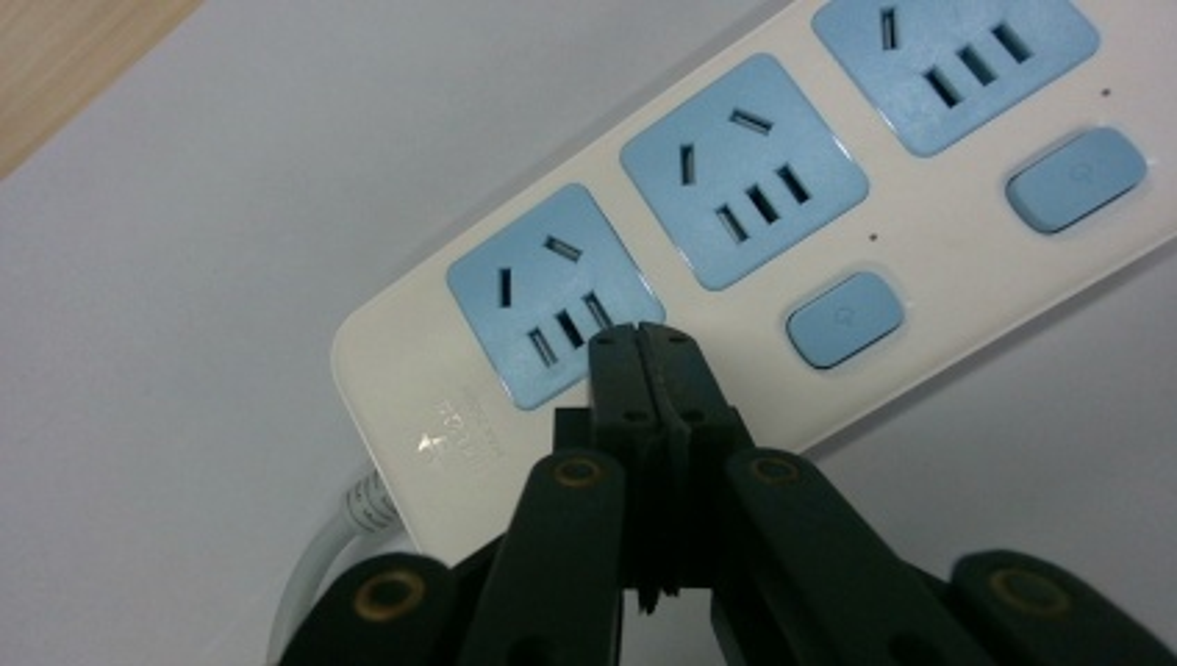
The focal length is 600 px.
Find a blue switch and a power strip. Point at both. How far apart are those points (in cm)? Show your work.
Blue switch: at (1092, 170), depth ≈ 9.5 cm
Power strip: at (898, 173), depth ≈ 10.3 cm
Gap in the image plane ≈ 2.7 cm
Depth gap = 10.3 - 9.5 = 0.8 cm
Straight-line distance = √(gap in the image plane² + depth gap²) = √(2.7² + 0.8²) = 2.8 cm
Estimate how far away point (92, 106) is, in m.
0.194
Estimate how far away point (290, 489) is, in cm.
16.0
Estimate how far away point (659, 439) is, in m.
0.075
